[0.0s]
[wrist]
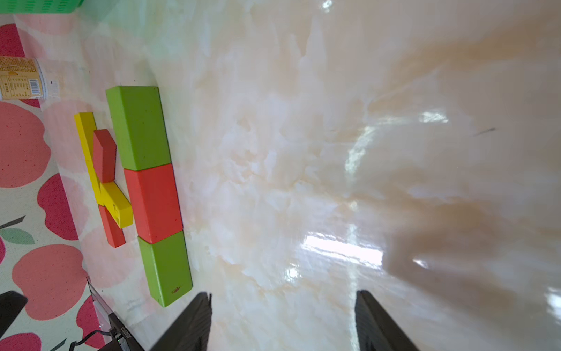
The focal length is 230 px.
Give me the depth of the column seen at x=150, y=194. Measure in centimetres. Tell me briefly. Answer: Maybe 19.5cm.
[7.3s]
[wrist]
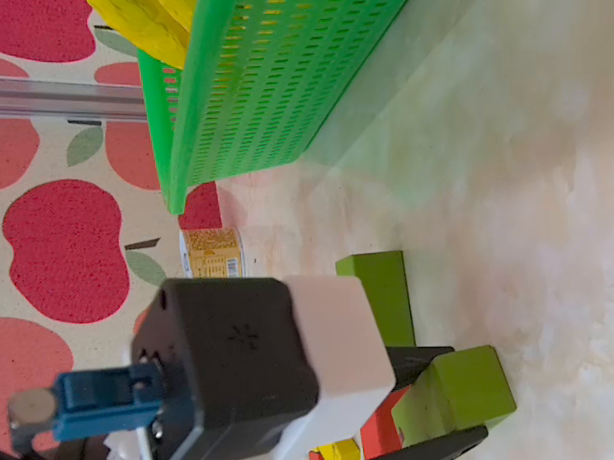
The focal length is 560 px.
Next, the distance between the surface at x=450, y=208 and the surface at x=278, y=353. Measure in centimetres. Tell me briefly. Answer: ~14.9cm
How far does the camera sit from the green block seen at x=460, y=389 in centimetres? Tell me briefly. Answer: It's 21.6cm away.
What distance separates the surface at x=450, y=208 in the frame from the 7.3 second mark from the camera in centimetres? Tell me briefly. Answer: I'd say 25.9cm.
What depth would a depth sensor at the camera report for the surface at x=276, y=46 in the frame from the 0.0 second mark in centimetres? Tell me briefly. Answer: 11.8cm or so.
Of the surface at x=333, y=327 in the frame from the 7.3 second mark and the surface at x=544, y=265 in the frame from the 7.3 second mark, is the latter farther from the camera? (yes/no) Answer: Yes.
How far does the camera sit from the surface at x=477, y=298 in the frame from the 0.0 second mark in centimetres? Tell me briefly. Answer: Close to 9.0cm.
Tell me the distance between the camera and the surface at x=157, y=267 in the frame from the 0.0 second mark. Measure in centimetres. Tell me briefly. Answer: 20.7cm or so.
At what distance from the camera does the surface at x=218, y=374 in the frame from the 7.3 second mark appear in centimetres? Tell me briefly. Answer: Its depth is about 12.7cm.
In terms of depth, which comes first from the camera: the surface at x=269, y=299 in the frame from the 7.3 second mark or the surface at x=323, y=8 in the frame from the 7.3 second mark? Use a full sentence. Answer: Pretty sure it's the surface at x=269, y=299 in the frame from the 7.3 second mark.
